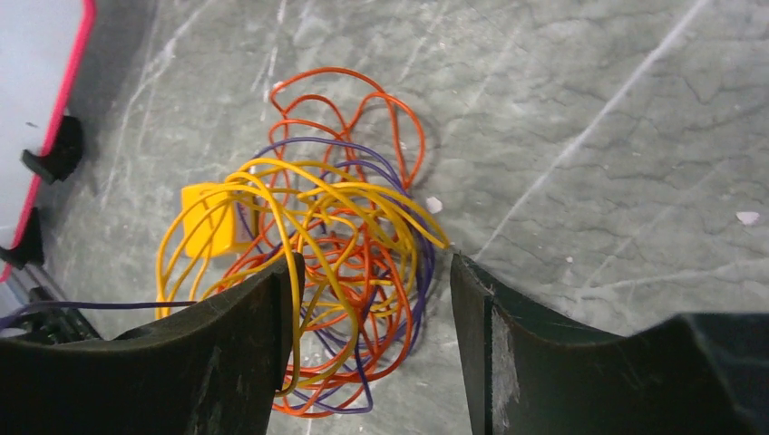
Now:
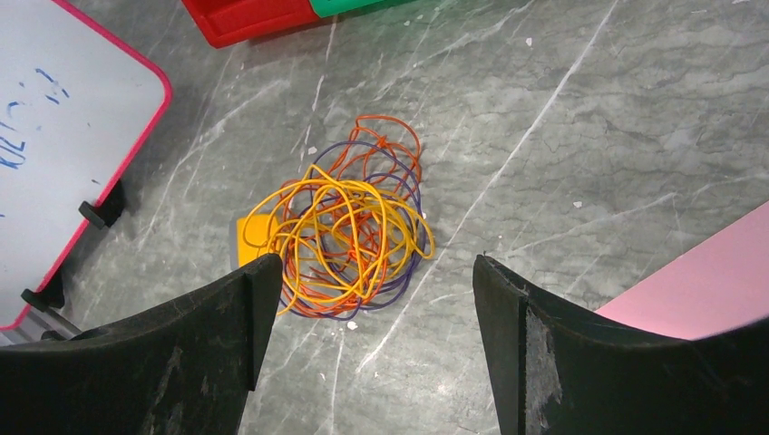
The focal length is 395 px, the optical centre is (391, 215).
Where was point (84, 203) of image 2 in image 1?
[26, 152]
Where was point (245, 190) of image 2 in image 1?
[200, 143]
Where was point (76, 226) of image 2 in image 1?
[29, 176]
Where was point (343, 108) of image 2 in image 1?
[320, 17]
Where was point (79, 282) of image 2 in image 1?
[56, 238]
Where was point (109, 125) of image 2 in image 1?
[22, 48]
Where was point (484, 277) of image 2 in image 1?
on the gripper
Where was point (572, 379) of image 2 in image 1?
on the gripper
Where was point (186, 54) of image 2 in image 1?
out of view
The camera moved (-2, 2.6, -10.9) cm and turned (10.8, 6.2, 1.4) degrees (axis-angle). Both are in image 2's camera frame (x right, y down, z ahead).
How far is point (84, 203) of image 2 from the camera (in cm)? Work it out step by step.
In image 1: (26, 152)
Lens distortion: small
Without the rotation = (26, 152) rotated by (-10.8, -6.2, -1.4) degrees = (-58, 235)
Shift in x = -58 - 84 = -142 px
Pixels from centre = -58 - 391 = -449 px
Depth = (focal length * move right - pixels from centre * move ahead) / shift = (395 * (-2) - (-449) * (-10.9)) / (-142) = (-790 - 4894.1) / (-142) = -5684.1 / (-142) = 40.0 cm
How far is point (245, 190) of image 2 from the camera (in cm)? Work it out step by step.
In image 1: (200, 143)
Lens distortion: small
Without the rotation = (200, 143) rotated by (-10.8, -6.2, -1.4) degrees = (147, 222)
Shift in x = 147 - 245 = -98 px
Pixels from centre = 147 - 391 = -244 px
Depth = (focal length * move right - pixels from centre * move ahead) / shift = (395 * (-2) - (-244) * (-10.9)) / (-98) = (-790 - 2659.6) / (-98) = -3449.6 / (-98) = 35.2 cm
